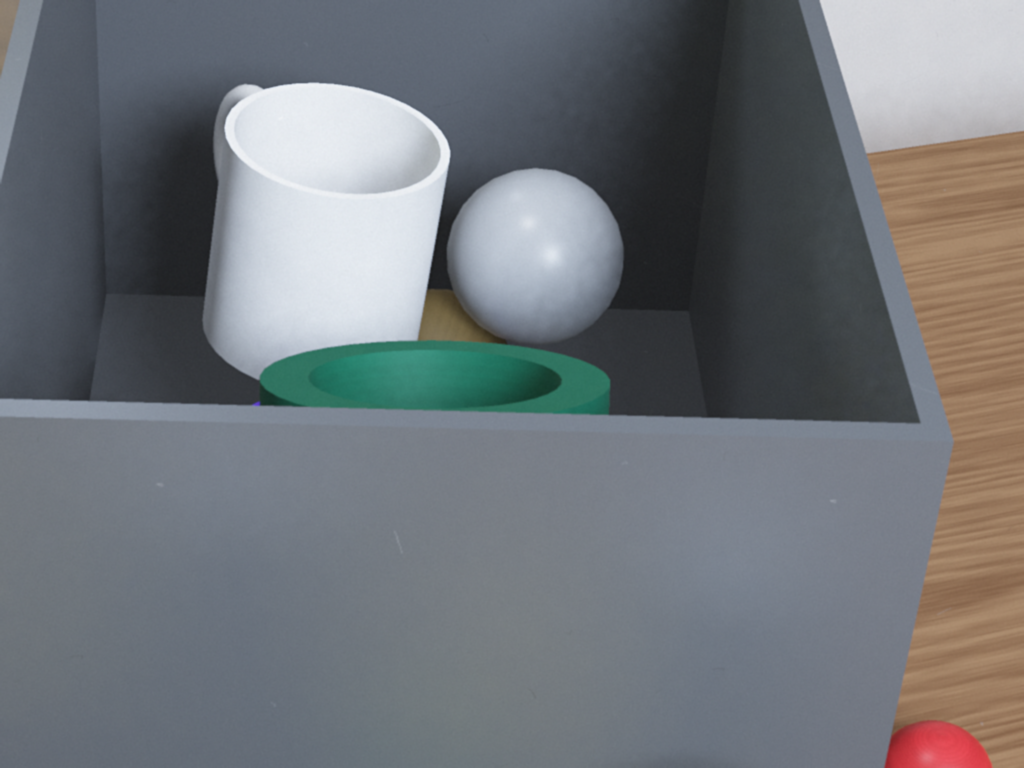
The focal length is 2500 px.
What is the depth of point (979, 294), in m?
1.093
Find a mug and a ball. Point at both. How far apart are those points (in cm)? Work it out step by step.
Mug: pixel (315, 240), depth ≈ 85.3 cm
Ball: pixel (535, 256), depth ≈ 91.1 cm
Gap in the image plane ≈ 7.6 cm
Depth gap = 91.1 - 85.3 = 5.8 cm
Straight-line distance = sqrt(gap in the image plane^2 + depth gap^2) = sqrt(7.6^2 + 5.8^2) = 9.6 cm
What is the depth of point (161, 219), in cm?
102.4
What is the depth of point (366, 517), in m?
0.642
